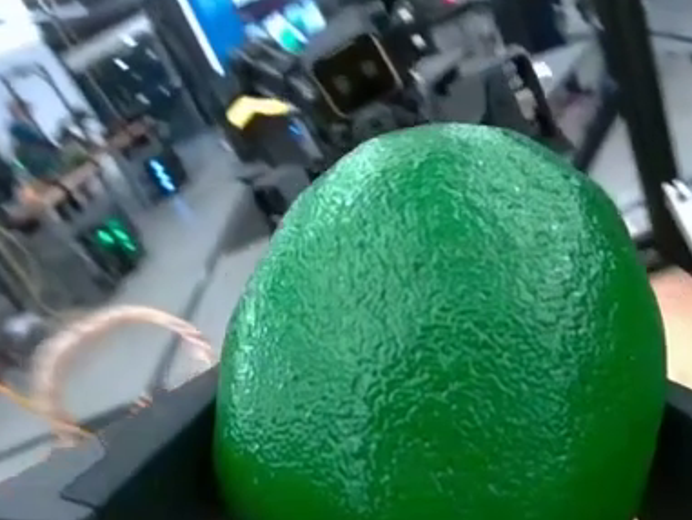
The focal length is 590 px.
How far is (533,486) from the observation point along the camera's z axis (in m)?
0.068

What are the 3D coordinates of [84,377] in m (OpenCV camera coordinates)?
(-1.568, 0.707, 3.572)

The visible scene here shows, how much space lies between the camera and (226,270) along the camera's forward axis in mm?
4133

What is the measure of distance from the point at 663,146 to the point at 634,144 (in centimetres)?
3.0

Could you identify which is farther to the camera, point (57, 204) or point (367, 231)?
point (57, 204)

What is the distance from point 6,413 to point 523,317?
418.3cm

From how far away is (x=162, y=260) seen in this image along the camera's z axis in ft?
16.256

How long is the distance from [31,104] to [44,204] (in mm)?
762

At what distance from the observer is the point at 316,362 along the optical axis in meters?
0.074

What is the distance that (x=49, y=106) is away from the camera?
186.25 inches

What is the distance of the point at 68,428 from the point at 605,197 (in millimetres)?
410

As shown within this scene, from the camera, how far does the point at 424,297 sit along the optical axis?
7.3cm

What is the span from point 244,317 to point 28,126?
5267 millimetres

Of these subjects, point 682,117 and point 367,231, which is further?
point 682,117

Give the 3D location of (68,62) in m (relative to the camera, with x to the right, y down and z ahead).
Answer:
(-2.170, -1.539, 4.757)

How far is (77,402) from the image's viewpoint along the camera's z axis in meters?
3.313

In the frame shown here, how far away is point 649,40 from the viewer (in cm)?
58.2

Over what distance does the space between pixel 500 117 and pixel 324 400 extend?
271mm

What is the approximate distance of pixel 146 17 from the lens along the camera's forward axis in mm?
4881

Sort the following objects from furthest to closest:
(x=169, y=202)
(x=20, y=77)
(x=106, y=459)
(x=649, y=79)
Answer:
(x=169, y=202), (x=20, y=77), (x=649, y=79), (x=106, y=459)

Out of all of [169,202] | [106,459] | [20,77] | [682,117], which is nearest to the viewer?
[106,459]

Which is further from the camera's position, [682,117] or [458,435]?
[682,117]

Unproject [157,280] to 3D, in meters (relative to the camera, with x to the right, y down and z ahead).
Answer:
(-1.447, 0.165, 4.592)
